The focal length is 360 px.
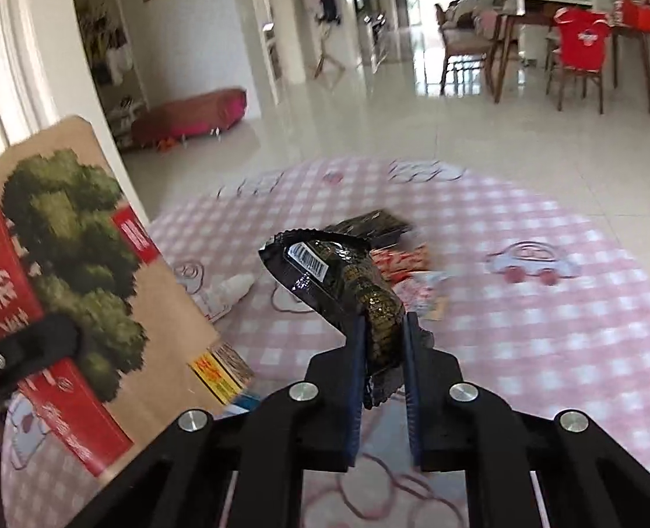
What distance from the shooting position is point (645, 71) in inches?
64.80

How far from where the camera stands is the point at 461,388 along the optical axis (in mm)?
76

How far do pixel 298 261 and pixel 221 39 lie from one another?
317.5 centimetres

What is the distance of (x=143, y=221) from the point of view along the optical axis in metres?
1.804

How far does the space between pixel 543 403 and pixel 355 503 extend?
10.7cm

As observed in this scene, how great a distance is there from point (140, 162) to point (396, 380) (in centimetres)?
349.8

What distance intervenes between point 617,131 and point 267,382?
102.99 inches

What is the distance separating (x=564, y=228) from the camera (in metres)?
0.239

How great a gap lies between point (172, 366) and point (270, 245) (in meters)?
0.068

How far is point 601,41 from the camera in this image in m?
1.526

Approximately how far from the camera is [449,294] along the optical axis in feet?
0.744

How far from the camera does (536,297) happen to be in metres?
0.203

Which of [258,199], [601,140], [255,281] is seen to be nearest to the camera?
[255,281]

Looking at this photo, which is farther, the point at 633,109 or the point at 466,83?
the point at 466,83

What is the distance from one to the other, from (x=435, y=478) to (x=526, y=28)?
4287 mm

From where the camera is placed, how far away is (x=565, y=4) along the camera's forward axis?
2.426 m

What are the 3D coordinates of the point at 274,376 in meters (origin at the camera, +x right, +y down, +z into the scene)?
(-0.032, 0.069, 0.212)

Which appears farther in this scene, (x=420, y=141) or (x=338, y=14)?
(x=338, y=14)

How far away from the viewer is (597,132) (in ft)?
5.596

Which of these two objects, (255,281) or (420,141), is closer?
(255,281)

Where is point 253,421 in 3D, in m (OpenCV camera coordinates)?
(-0.016, 0.034, 0.071)

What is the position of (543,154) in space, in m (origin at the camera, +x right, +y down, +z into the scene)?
(1.168, -0.585, 1.629)

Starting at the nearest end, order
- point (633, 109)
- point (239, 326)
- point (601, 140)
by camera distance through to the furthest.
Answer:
point (239, 326)
point (601, 140)
point (633, 109)
